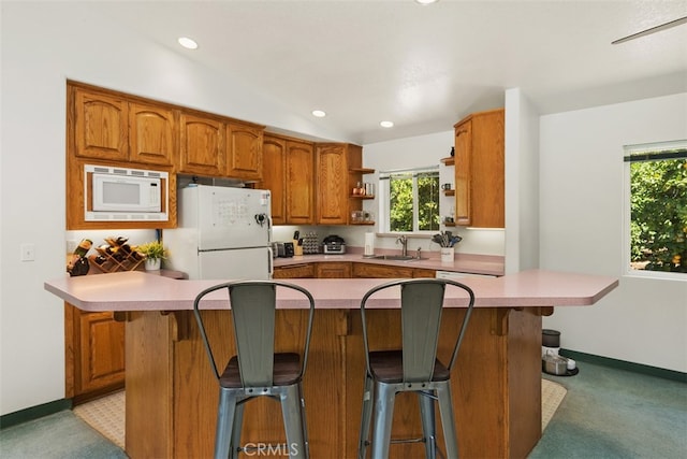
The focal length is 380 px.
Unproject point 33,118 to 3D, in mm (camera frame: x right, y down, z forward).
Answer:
(-2177, -777, 2646)

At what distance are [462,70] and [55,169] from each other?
325cm

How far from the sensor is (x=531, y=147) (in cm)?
368

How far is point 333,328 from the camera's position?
183 cm

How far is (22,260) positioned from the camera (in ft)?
8.54

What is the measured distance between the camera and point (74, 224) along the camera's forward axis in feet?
9.45

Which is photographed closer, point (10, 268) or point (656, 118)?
point (10, 268)

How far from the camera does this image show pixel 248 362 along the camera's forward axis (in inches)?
55.6

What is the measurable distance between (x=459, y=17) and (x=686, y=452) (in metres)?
2.99

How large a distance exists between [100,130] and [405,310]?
9.49ft

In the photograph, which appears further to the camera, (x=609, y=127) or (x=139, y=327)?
(x=609, y=127)

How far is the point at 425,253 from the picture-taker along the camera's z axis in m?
4.67

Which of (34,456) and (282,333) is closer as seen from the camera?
(282,333)

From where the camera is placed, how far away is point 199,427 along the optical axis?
184 cm

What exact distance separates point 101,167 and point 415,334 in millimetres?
2857

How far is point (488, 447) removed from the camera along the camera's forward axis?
1.89 meters

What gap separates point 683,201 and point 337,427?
3.53 meters

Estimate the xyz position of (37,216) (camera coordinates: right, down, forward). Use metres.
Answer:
(-2.17, -0.09, 2.67)

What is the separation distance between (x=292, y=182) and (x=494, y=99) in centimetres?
245

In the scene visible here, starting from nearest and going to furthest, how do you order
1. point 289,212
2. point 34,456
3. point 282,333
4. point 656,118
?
point 282,333 → point 34,456 → point 656,118 → point 289,212

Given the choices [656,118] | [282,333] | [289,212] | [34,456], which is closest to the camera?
[282,333]

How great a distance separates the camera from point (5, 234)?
254cm

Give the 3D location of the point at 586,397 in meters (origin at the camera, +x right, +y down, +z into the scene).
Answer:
(1.89, 1.30, 2.92)
